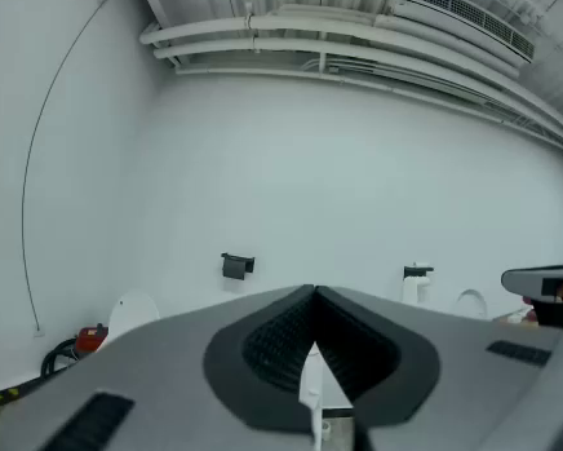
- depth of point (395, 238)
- 112.1 cm
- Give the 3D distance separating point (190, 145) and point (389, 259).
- 160.9 cm
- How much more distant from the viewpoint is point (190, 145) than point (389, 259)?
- 23.2 cm
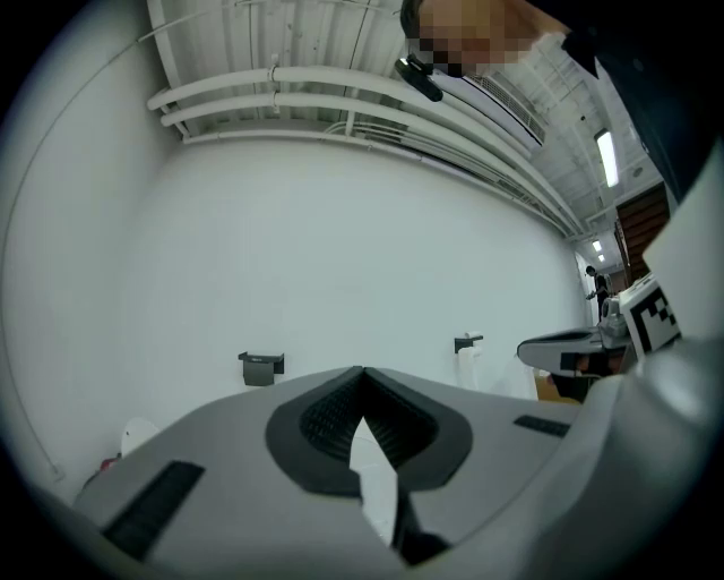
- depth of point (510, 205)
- 153.6 cm
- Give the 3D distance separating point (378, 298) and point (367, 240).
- 32.9 cm
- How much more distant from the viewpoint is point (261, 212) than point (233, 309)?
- 13.4 cm
